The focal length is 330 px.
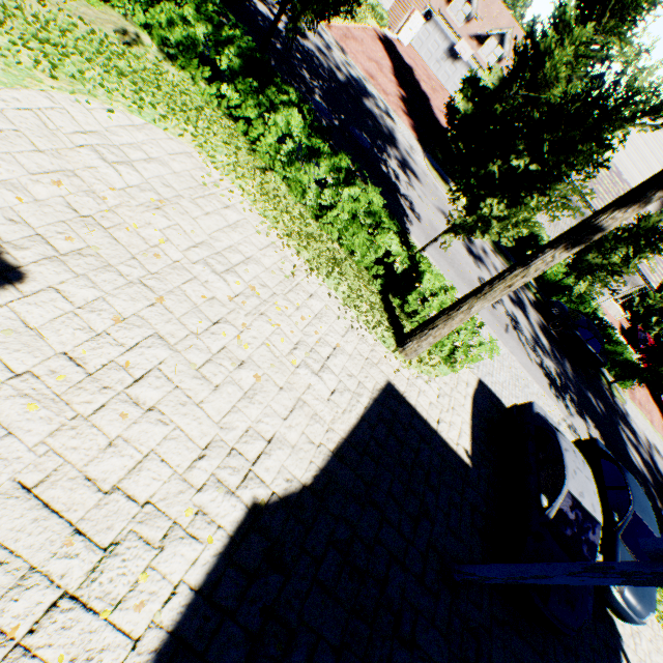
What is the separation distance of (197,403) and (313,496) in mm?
2208

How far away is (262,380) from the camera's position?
540cm

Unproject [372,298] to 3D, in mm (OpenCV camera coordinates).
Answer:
(1079, -861, 8742)

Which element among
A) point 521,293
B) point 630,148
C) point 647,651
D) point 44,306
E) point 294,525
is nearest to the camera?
point 44,306

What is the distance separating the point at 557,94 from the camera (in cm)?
1889

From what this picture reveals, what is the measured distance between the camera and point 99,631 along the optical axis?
119 inches

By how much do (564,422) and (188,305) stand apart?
1472 centimetres

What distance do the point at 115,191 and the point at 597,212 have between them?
26.9 feet

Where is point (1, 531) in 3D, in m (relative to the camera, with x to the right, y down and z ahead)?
(-2.93, 1.78, 2.94)

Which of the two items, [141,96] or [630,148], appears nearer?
[141,96]

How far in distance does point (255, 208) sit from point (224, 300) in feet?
9.32

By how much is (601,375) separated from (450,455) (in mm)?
20902

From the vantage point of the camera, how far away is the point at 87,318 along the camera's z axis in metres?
4.21

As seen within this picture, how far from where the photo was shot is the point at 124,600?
3.22m

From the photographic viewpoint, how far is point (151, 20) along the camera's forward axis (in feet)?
25.6

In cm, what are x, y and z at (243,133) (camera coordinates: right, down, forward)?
(-224, -508, 849)

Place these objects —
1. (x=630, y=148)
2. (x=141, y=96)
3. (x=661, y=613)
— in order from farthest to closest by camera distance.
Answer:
(x=630, y=148), (x=661, y=613), (x=141, y=96)

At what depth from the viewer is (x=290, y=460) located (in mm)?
5031

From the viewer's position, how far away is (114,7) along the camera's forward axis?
775 cm

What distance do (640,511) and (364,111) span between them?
19.1 m

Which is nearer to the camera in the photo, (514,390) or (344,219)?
(344,219)

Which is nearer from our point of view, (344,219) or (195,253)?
(195,253)

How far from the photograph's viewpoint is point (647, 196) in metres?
5.44
